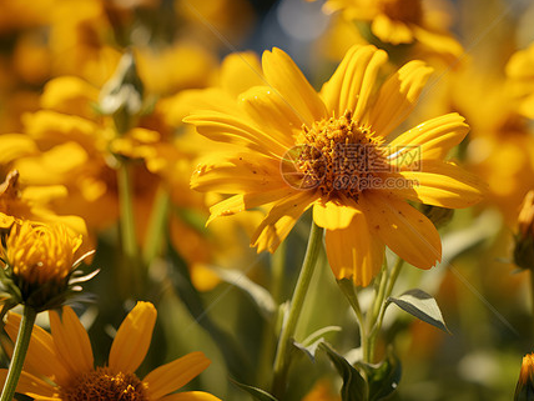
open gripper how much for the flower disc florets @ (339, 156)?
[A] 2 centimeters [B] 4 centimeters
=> A
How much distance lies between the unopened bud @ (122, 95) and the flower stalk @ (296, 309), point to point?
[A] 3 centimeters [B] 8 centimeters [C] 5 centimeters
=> B
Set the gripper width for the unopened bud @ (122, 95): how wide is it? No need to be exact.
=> 1 centimeter
